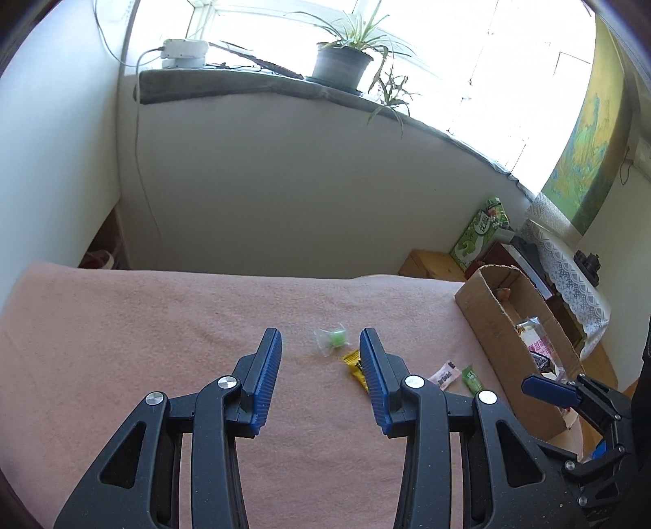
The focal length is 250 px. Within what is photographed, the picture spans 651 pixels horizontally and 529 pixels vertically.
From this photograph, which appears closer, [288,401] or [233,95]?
[288,401]

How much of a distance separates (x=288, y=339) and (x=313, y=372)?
3.8 cm

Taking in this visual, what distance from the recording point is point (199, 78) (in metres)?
0.356

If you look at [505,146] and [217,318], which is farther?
[505,146]

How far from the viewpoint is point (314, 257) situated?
800 millimetres

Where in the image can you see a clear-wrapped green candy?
(334, 338)

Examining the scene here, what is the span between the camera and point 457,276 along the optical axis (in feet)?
2.882

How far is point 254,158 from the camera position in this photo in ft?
1.715

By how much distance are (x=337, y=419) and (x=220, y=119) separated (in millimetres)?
564

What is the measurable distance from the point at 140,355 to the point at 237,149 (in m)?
0.483

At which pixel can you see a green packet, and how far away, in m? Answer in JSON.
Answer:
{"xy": [470, 377], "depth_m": 0.231}

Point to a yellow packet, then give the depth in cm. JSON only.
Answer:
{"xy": [352, 363], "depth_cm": 20.9}

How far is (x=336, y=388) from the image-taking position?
0.195 meters

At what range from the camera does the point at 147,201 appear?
509mm

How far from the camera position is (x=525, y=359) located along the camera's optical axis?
0.661 ft

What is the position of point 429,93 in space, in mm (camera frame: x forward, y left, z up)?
(1126, -660, 1071)

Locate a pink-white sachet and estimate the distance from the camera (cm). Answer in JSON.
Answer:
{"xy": [446, 372], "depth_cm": 22.8}

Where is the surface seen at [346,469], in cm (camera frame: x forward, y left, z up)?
(14.5, -2.0, -15.1)

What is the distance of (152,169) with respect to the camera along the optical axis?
1.511 feet

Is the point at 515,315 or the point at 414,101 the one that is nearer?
the point at 515,315

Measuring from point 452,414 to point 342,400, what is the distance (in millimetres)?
144

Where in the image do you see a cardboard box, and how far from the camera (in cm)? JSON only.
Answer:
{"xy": [472, 303], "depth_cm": 29.4}
